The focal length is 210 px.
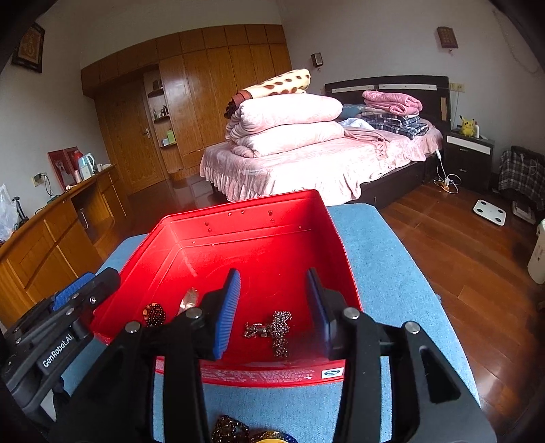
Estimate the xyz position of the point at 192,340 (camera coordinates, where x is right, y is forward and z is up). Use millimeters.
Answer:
(-28, 61, -41)

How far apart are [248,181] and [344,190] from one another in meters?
0.48

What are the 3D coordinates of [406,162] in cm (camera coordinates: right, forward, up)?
(94.9, 121.8, 43.6)

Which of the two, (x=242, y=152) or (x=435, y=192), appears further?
(x=435, y=192)

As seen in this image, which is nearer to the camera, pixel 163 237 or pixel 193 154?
pixel 163 237

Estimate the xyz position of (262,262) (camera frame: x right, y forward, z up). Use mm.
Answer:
(-14, 285, -53)

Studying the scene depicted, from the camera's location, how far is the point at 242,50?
2624 millimetres

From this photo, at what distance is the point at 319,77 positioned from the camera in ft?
8.91

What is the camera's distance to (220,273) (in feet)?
0.91

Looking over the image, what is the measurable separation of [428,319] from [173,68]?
3.72 metres

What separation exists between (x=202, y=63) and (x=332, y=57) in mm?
2009

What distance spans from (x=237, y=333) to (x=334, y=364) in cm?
11.7

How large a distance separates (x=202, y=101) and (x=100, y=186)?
215.4 centimetres

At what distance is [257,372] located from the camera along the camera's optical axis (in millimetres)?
112

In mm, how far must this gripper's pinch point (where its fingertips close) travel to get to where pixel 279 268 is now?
142

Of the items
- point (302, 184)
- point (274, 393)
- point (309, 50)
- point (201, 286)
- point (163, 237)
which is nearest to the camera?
point (274, 393)

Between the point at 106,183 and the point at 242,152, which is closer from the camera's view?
the point at 242,152

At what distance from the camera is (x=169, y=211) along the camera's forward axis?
2.10 m

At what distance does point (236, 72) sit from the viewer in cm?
278.5

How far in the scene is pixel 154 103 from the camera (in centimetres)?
259.6

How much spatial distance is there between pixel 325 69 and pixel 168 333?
3.54 metres

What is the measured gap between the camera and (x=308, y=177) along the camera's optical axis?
91.4 centimetres

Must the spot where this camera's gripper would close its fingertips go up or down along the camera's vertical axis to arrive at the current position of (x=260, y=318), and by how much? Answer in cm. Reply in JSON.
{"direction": "down", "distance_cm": 6.3}

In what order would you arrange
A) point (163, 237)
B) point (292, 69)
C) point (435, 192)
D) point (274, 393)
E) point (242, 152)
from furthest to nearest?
point (292, 69) → point (435, 192) → point (242, 152) → point (163, 237) → point (274, 393)

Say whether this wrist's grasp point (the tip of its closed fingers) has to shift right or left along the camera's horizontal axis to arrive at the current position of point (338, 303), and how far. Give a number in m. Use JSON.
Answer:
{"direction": "right", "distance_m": 0.027}

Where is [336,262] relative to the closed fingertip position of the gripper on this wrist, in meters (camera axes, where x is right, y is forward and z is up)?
(0.065, 0.082, -0.004)

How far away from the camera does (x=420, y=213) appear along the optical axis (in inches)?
45.94
